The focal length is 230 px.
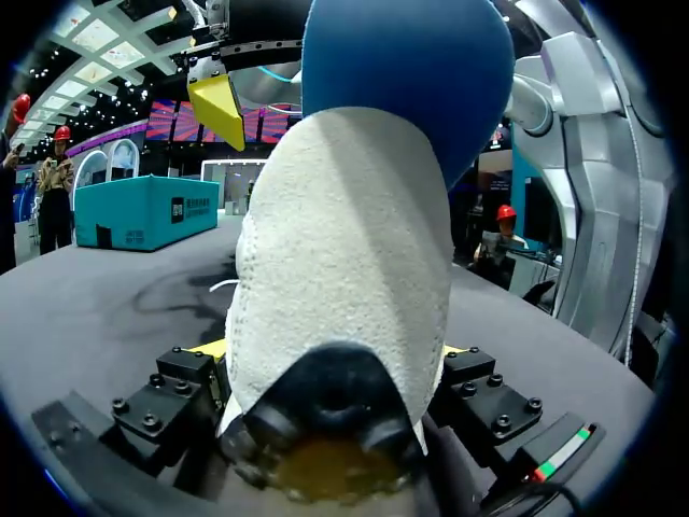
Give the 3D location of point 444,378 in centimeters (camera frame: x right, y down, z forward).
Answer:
(3.9, 4.4, 6.8)

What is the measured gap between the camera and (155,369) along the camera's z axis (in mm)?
95

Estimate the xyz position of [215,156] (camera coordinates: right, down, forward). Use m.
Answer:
(-2.804, -2.360, 4.397)

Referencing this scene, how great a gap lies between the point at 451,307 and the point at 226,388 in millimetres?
241

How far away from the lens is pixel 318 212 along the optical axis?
0.169 ft

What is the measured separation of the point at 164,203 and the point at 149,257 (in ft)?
0.393

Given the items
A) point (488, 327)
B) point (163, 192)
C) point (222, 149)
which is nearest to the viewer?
point (488, 327)

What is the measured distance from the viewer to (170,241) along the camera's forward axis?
388 millimetres

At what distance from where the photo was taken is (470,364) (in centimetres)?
6.5

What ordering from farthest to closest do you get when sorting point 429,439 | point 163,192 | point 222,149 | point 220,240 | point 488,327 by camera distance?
point 222,149 → point 220,240 → point 163,192 → point 488,327 → point 429,439

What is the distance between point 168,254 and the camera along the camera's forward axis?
325mm

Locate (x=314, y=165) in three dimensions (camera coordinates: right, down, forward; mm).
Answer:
(-5, -23, 53)

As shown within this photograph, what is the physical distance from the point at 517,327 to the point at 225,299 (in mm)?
311

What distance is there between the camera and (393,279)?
2.00 inches

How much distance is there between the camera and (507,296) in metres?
0.274

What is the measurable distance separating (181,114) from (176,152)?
0.995 metres

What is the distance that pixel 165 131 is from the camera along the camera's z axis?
12.196ft

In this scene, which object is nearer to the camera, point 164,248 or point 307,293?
point 307,293

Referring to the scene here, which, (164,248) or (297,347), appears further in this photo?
(164,248)

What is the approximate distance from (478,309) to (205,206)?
65.4 centimetres

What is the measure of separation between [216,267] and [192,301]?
0.112m

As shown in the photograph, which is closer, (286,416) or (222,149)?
(286,416)

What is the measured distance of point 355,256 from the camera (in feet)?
0.165
